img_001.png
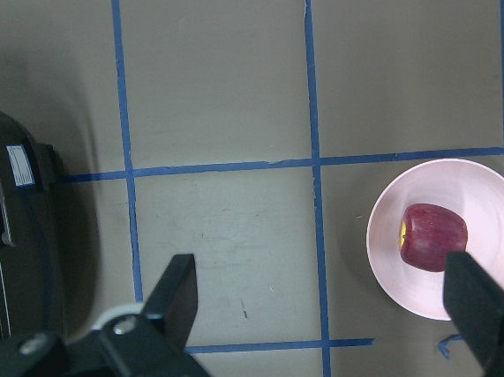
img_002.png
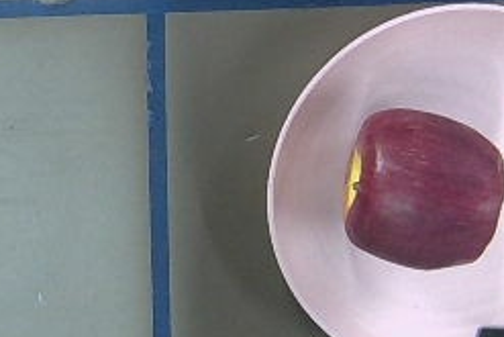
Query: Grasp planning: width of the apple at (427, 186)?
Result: 0.07 m.
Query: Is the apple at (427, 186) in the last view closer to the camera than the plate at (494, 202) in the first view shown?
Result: Yes.
